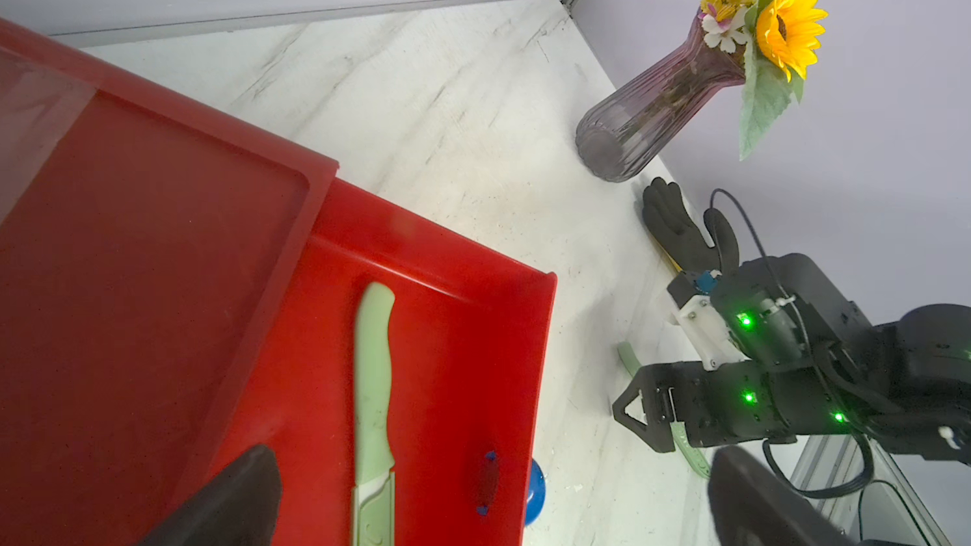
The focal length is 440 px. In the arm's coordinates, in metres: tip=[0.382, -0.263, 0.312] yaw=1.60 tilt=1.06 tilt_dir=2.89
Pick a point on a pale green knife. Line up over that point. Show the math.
Pale green knife: at (373, 364)
Where the gripper would land: (367, 482)
Offset right in the image ~ -0.007 m
Offset up in the image ~ 0.048 m
Image right, in the arm's axes = (cos(yaw), sin(yaw)) = (cos(1.60), sin(1.60)) = (-0.029, 1.000)
Image up, in the arm's axes = (-sin(yaw), cos(yaw)) = (-1.000, -0.029)
Move = offset right * image right + offset up * image up = -0.007 * (-0.029, 1.000) + 0.048 * (-1.000, -0.029) = (-0.048, -0.008) m
Target = tip + move = (0.382, -0.263) + (-0.048, -0.008) = (0.334, -0.271) m
Distance to move = sqrt((-0.048)**2 + (-0.008)**2) = 0.049 m
Lined up to begin with (within 0.02 m)? 0.049 >= 0.02, so no
